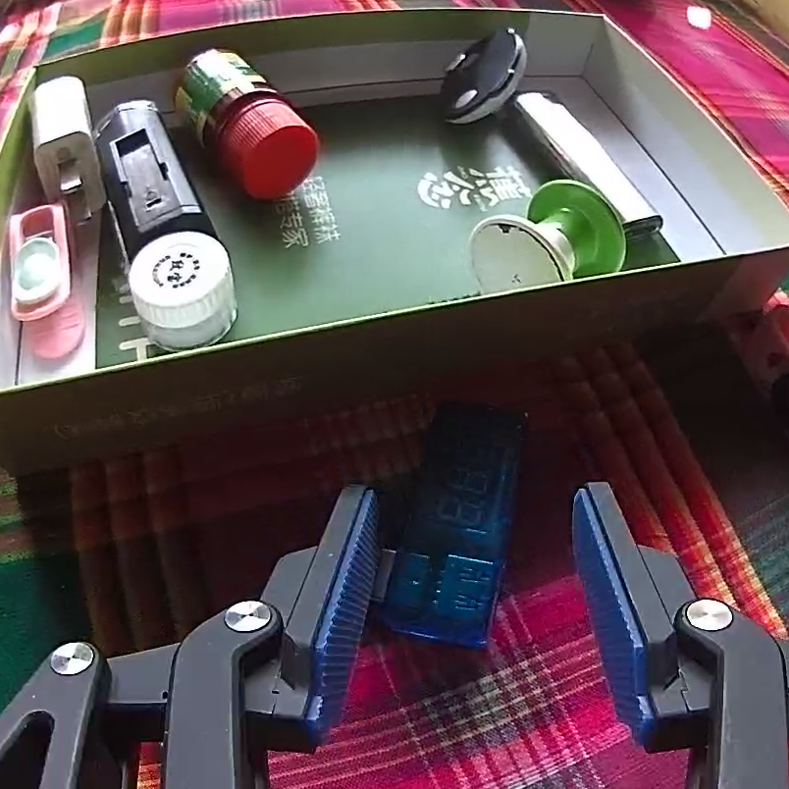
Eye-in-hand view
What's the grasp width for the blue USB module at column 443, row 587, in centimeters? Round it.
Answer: 2
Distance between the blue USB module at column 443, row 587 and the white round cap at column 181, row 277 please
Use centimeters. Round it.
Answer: 10
